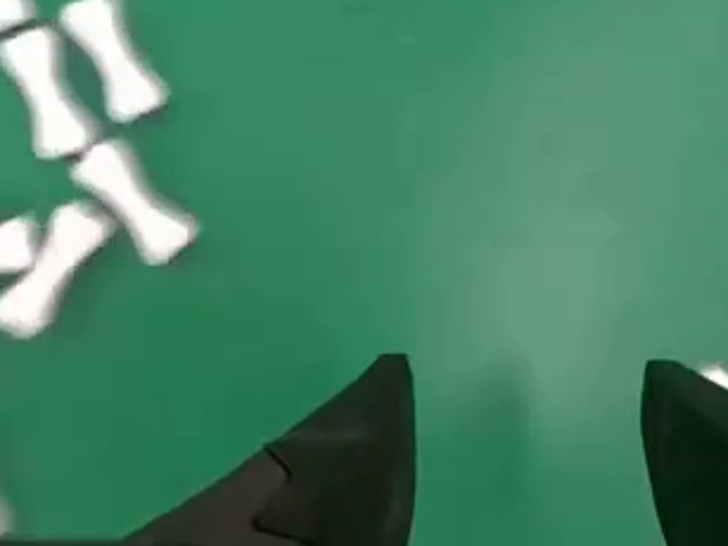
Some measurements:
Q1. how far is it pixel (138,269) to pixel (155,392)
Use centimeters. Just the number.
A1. 2.4

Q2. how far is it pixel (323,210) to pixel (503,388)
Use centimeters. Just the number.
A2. 5.2

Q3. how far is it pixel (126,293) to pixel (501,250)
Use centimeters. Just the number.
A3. 7.5

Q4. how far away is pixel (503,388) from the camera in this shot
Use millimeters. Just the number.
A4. 155

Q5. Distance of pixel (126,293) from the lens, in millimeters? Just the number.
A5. 155

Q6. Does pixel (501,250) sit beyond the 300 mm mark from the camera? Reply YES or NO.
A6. NO

